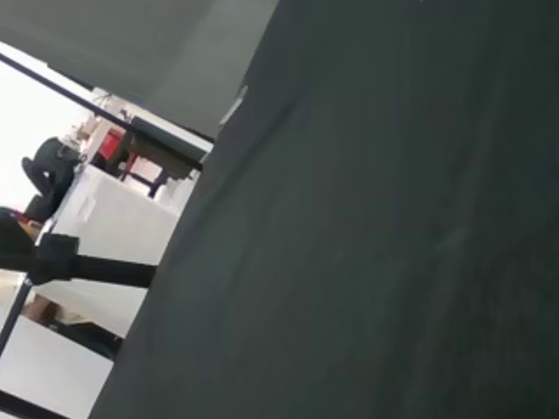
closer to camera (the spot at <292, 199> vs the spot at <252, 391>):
The spot at <252, 391>
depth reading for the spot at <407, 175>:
36.0 centimeters
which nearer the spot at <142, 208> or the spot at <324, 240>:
The spot at <324, 240>
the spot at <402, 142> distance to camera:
38.7 centimeters
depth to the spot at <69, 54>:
221.6 centimeters
